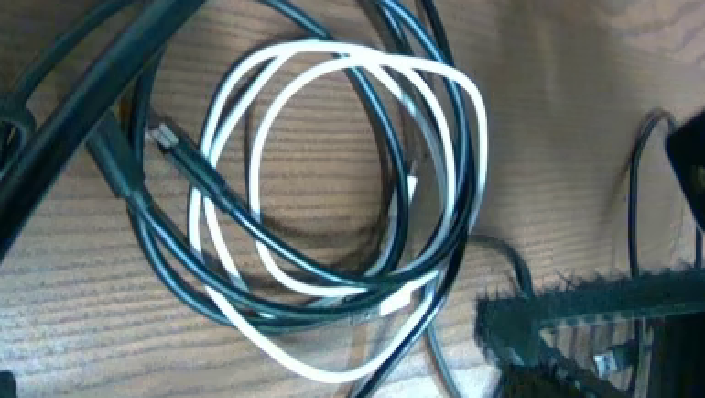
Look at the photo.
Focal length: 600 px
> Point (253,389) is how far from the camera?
19.7 cm.
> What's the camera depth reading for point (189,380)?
17.8 cm.
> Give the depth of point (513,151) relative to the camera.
31.1 cm.
